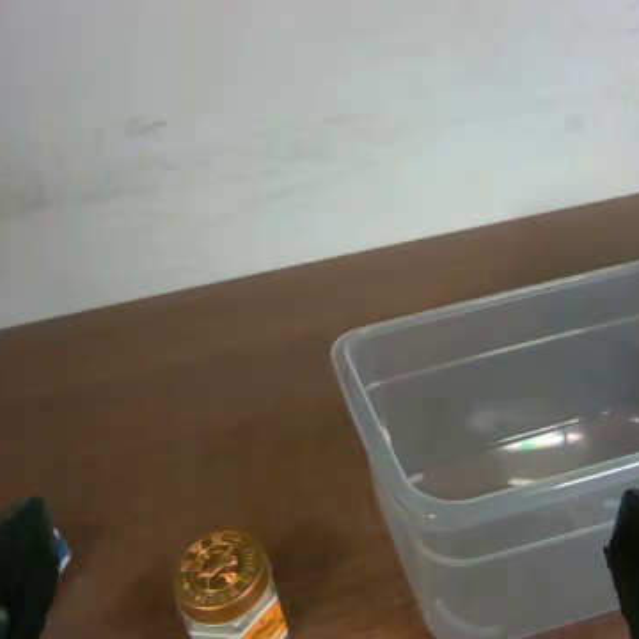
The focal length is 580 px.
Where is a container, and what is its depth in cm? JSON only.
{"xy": [540, 393], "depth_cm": 33.9}
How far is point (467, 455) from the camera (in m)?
0.347
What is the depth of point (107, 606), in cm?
29.0
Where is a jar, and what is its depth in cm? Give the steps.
Pixel: (228, 604)
Edge pixels: (178, 605), (272, 578)
Span in pixels = √((272 - 178)² + (605 - 578)²) = 98 px
True span ≈ 3.9 cm
Depth = focal length · true span / span in pixels = 580 · 3.9 / 98 = 23.1 cm
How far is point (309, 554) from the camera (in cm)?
30.2
